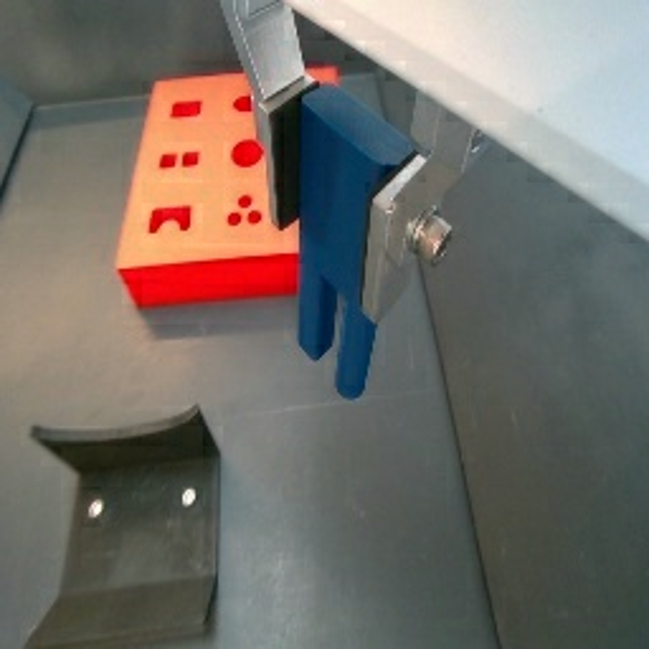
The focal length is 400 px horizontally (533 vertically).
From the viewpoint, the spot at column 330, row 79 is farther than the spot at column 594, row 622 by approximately 0.247 m.
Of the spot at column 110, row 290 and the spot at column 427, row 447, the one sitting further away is the spot at column 110, row 290.
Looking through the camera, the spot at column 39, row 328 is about 0.404 m away.
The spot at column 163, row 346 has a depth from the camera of 0.393 m.
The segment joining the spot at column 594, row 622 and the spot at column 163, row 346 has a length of 0.376 m.
